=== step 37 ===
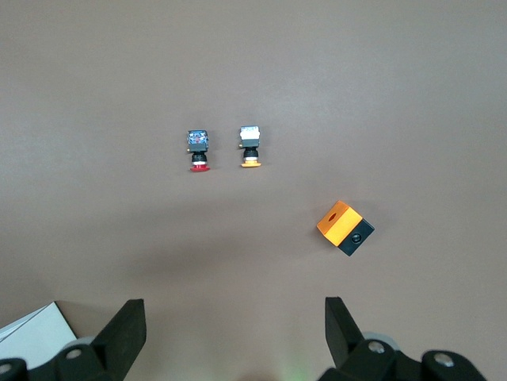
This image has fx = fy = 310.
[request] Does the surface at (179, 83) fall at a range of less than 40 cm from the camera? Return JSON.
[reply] {"answer": false}
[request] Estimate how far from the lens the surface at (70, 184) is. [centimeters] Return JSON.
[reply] {"answer_cm": 62.4}
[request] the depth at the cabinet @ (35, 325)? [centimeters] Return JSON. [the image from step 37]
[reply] {"answer_cm": 59.0}
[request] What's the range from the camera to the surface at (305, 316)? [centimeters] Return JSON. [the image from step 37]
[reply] {"answer_cm": 66.9}
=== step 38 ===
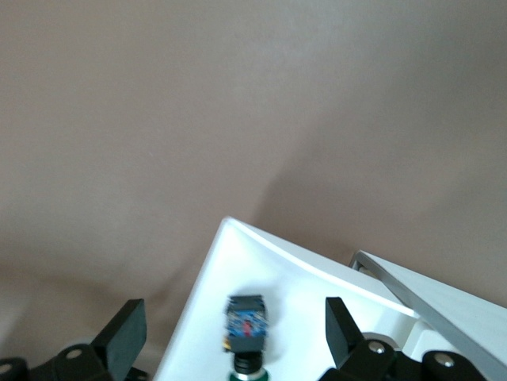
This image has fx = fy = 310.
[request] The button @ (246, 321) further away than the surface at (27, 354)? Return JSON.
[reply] {"answer": false}
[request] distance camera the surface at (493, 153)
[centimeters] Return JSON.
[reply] {"answer_cm": 36.0}
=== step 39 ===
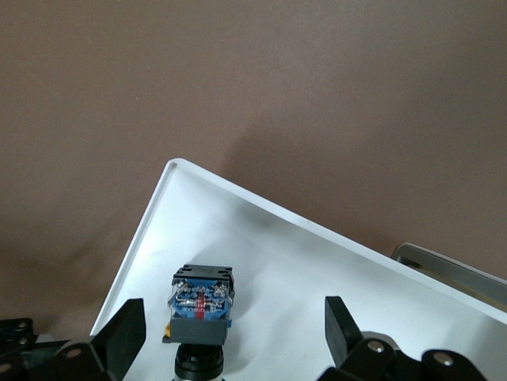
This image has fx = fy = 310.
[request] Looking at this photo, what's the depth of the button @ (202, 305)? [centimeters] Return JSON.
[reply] {"answer_cm": 17.6}
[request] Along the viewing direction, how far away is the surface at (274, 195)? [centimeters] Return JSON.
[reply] {"answer_cm": 27.8}
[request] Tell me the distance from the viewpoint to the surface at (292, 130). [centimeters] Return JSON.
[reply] {"answer_cm": 27.4}
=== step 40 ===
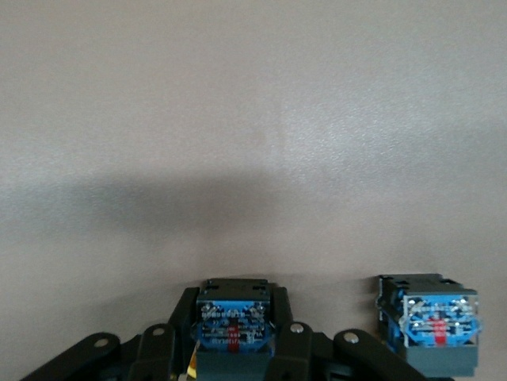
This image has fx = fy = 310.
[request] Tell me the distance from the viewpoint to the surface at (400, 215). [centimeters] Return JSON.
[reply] {"answer_cm": 15.9}
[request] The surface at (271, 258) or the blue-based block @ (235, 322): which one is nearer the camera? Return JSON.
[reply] {"answer": "blue-based block @ (235, 322)"}
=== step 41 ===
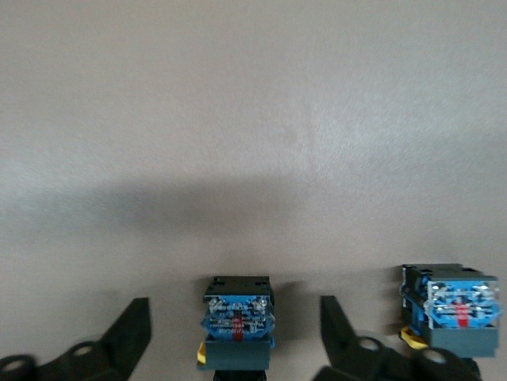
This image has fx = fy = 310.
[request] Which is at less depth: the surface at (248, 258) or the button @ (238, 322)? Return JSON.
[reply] {"answer": "button @ (238, 322)"}
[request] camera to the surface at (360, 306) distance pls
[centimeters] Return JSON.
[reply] {"answer_cm": 17.4}
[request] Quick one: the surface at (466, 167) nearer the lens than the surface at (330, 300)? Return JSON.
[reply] {"answer": false}
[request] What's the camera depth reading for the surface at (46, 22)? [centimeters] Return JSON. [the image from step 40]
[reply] {"answer_cm": 15.2}
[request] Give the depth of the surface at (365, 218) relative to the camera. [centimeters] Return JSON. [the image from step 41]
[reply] {"answer_cm": 17.1}
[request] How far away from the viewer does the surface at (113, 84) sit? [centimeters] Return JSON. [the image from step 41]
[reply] {"answer_cm": 17.1}
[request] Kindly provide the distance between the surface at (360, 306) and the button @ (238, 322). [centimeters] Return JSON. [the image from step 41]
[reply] {"answer_cm": 7.3}
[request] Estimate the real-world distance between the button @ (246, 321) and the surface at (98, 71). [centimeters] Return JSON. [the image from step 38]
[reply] {"answer_cm": 31.6}
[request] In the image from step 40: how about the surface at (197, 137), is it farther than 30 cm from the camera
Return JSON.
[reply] {"answer": false}
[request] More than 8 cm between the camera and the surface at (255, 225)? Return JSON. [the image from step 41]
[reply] {"answer": true}
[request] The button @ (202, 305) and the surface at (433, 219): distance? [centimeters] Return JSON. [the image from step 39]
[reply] {"answer_cm": 22.6}
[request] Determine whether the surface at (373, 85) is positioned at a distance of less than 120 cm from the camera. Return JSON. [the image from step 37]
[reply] {"answer": true}
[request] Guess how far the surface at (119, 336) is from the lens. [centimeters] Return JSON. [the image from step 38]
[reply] {"answer_cm": 12.1}
